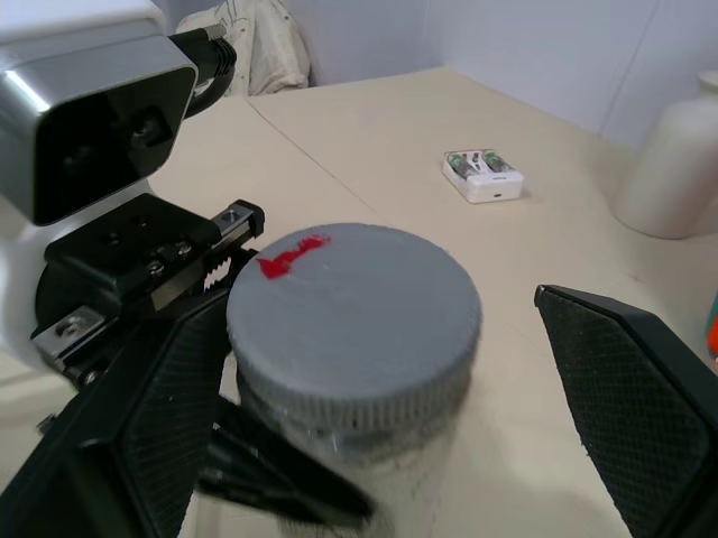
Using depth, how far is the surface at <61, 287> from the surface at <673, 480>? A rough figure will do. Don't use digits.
Fourteen centimetres.
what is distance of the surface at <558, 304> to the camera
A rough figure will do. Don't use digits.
Nine centimetres.
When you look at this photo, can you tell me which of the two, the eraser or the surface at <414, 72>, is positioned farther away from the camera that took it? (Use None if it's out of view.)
None
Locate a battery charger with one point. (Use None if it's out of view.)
<481, 175>
